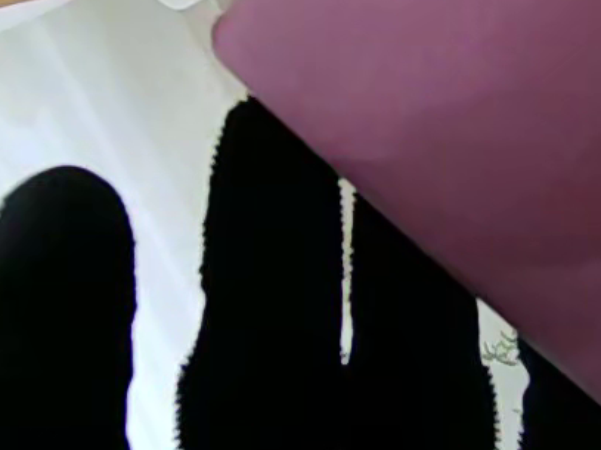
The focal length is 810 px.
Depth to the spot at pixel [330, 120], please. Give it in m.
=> Approximately 0.095 m.
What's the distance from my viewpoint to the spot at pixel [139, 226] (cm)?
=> Approximately 42.4 cm.
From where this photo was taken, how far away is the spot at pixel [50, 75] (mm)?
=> Approximately 418 mm.
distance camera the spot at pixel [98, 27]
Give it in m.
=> Approximately 0.430 m.
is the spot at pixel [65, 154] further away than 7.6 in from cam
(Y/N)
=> Y.
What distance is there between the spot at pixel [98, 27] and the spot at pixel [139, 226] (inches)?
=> Approximately 4.1 in.
